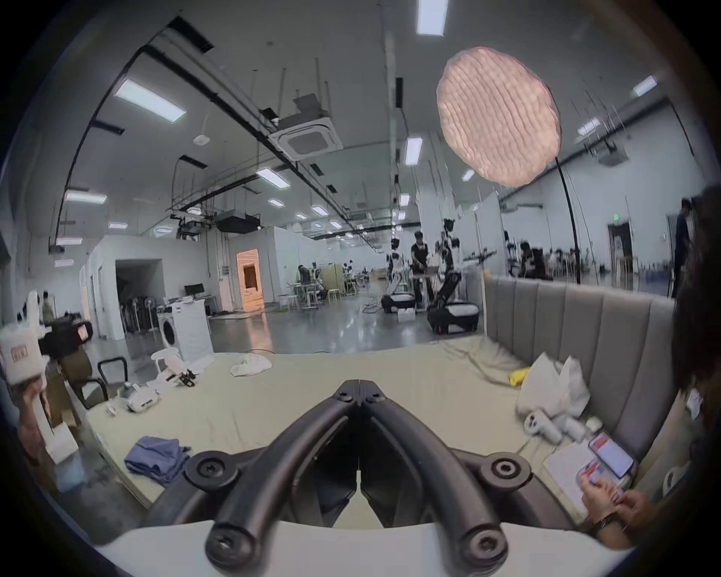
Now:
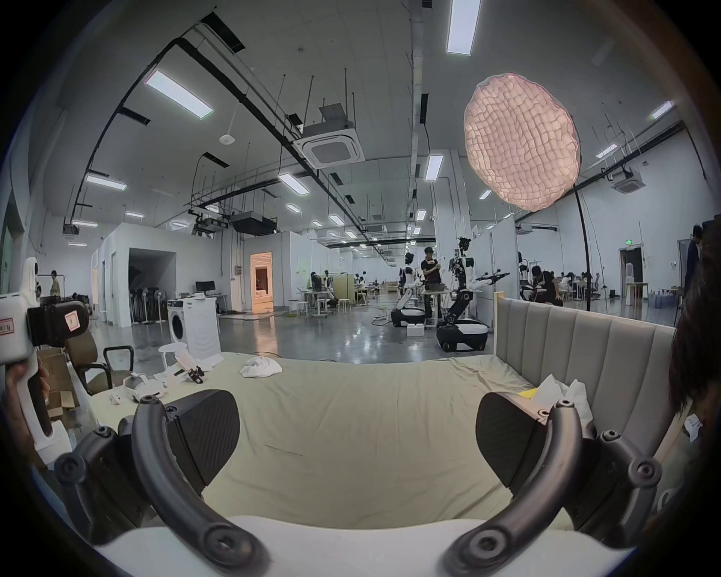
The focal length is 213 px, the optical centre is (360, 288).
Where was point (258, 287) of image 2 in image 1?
[247, 286]
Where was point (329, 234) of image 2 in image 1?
[314, 225]
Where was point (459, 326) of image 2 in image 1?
[449, 308]
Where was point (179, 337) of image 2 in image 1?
[171, 343]
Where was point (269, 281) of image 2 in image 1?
[258, 278]
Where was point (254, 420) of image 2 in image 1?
[246, 419]
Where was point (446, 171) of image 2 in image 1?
[426, 153]
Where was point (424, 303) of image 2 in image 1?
[413, 287]
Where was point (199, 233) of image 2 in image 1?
[183, 236]
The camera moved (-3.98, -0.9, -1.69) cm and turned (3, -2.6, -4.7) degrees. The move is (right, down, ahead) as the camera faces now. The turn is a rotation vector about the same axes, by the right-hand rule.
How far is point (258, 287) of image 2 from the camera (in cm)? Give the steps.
Same point in image 1: (247, 286)
Lens distortion: too large to triangulate
Depth ≈ 757.0 cm
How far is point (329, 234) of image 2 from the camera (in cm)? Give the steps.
Same point in image 1: (314, 225)
Lens distortion: small
Without the rotation = (314, 225) rotated by (-3, 2.6, 4.7) degrees = (329, 234)
Parallax in x = 329 - 329 = 0 px, too small to triangulate
Depth ≈ 803.8 cm
